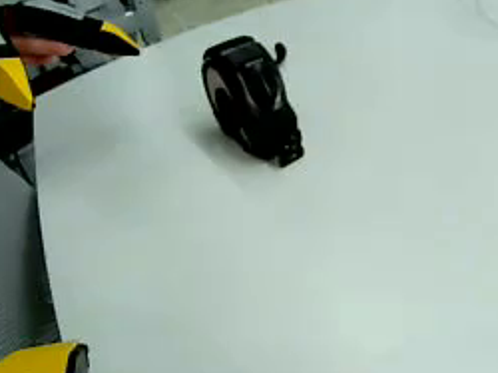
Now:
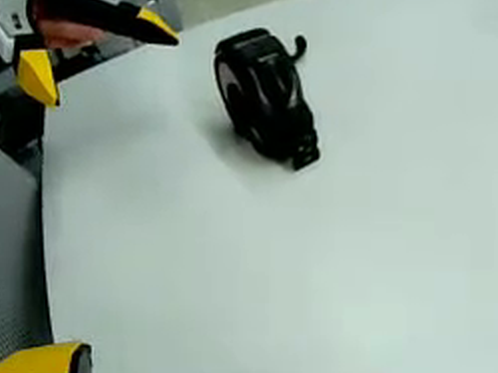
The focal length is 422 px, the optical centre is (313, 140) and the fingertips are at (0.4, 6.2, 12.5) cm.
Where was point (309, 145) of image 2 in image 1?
[294, 144]
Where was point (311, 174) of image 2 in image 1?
[298, 174]
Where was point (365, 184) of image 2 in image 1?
[351, 185]
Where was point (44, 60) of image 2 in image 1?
[21, 71]
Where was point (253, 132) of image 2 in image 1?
[242, 134]
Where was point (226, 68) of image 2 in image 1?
[214, 74]
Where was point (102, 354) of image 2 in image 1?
[99, 354]
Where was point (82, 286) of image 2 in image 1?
[78, 287]
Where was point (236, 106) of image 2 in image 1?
[224, 110]
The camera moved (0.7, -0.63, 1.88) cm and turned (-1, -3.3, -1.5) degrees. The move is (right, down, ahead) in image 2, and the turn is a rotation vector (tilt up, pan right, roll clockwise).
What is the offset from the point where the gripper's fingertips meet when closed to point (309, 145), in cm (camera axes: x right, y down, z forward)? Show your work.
Same point in image 1: (294, 144)
Lens distortion: small
Corrected for the turn = (294, 144) rotated by (1, 3.3, 1.5) degrees = (318, 136)
Shift in x = 318 - 309 = 9 px, too small to triangulate
Depth by eye ≈ 30.4 cm
Right of the camera = (x - centre x) × depth / focal length = (309 - 313) × 30.4 / 422 = -0.3 cm
Down from the camera = (y - centre y) × depth / focal length = (145 - 140) × 30.4 / 422 = 0.4 cm
From the fingertips = (right, down, depth) - fingertips = (-0.3, 0.4, 30.4) - (0.4, 6.2, 12.5) = (-0.7, -5.8, 17.9) cm
Between the fingers? no
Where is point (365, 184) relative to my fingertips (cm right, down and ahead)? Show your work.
Same point in image 1: (351, 185)
Lens distortion: small
Corrected for the turn = (351, 185) rotated by (1, 3.3, 1.5) degrees = (374, 179)
Shift in x = 374 - 365 = 9 px, too small to triangulate
Depth by eye ≈ 28.0 cm
Right of the camera = (x - centre x) × depth / focal length = (365 - 313) × 28.0 / 422 = 3.5 cm
Down from the camera = (y - centre y) × depth / focal length = (184 - 140) × 28.0 / 422 = 2.9 cm
From the fingertips = (right, down, depth) - fingertips = (3.5, 2.9, 28.0) - (0.4, 6.2, 12.5) = (3.1, -3.3, 15.5) cm
Between the fingers? no
